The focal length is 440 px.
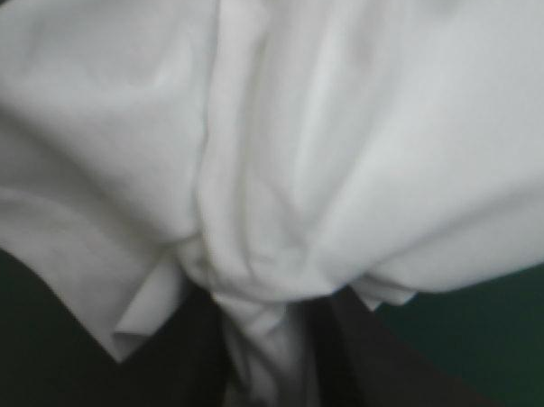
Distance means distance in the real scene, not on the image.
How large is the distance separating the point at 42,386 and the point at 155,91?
0.086 meters

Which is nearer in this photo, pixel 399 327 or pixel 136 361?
pixel 136 361

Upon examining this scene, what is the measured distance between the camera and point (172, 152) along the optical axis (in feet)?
0.332

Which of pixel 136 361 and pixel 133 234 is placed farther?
pixel 133 234

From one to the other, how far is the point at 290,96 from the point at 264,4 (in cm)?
2.3

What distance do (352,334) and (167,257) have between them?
0.049 meters

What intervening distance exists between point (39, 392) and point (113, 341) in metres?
0.029

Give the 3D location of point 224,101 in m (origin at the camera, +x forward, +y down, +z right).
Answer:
(0.102, -0.024, -0.011)

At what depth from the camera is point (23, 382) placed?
0.123 meters

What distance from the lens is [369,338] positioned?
0.277ft

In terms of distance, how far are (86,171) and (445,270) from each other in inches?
3.55

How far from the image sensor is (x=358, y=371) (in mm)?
73

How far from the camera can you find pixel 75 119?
9.9 centimetres

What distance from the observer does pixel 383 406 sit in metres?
0.062

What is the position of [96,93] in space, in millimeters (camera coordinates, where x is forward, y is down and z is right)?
(99, -25, -39)

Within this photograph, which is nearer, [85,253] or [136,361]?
[136,361]

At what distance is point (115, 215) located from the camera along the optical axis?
0.361ft

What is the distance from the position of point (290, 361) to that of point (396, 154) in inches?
2.10

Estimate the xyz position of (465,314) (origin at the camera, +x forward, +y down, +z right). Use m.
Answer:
(0.119, 0.029, 0.050)

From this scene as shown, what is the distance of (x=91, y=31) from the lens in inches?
3.94

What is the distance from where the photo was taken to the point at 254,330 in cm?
9.4
